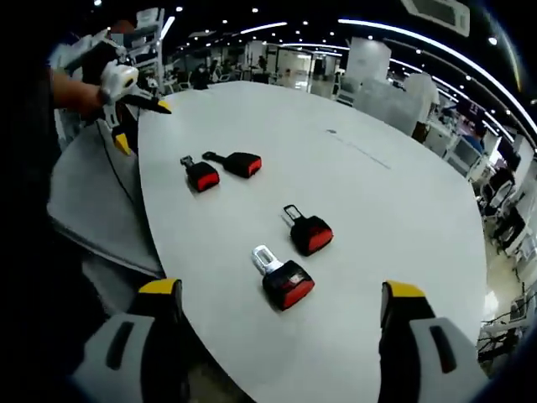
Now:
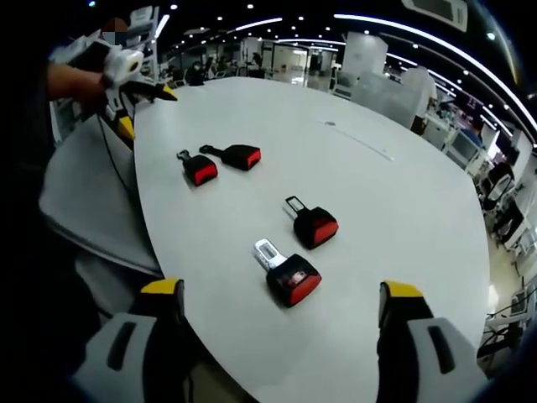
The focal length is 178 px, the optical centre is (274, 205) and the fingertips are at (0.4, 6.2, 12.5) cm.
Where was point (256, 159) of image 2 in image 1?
[256, 167]
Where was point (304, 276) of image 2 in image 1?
[298, 282]
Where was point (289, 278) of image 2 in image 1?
[284, 283]
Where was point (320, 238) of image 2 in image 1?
[314, 245]
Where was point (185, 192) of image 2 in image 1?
[188, 198]
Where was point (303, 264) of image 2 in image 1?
[297, 270]
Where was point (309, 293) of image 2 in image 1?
[302, 297]
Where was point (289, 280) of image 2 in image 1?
[283, 285]
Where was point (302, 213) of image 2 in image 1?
[299, 221]
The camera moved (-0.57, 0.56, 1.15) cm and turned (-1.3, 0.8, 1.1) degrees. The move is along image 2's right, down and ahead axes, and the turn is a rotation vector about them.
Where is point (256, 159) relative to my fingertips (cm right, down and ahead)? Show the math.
In image 1: (256, 167)
Lens distortion: small
With the camera's turn undone = (256, 167) rotated by (1.3, -0.8, -1.1) degrees = (253, 163)
Parallax in y = 163 − 159 = 4 px, too small to triangulate
Depth by eye ≈ 34.1 cm
Right of the camera ≈ -3.5 cm
Down from the camera ≈ -9.2 cm
Offset = (right, down, depth) − fingertips = (-3.5, -9.2, 34.1) − (0.4, 6.2, 12.5) = (-3.9, -15.4, 21.6) cm
Between the fingers? no
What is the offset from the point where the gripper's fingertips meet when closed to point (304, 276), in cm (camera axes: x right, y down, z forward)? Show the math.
In image 1: (298, 282)
Lens distortion: small
With the camera's turn undone = (298, 282) rotated by (1.3, -0.8, -1.1) degrees = (297, 277)
Parallax in x = 297 − 304 = -7 px, too small to triangulate
Depth by eye ≈ 17.7 cm
Right of the camera ≈ 3.2 cm
Down from the camera ≈ 7.6 cm
Offset = (right, down, depth) − fingertips = (3.2, 7.6, 17.7) − (0.4, 6.2, 12.5) = (2.8, 1.4, 5.2) cm
Between the fingers? no
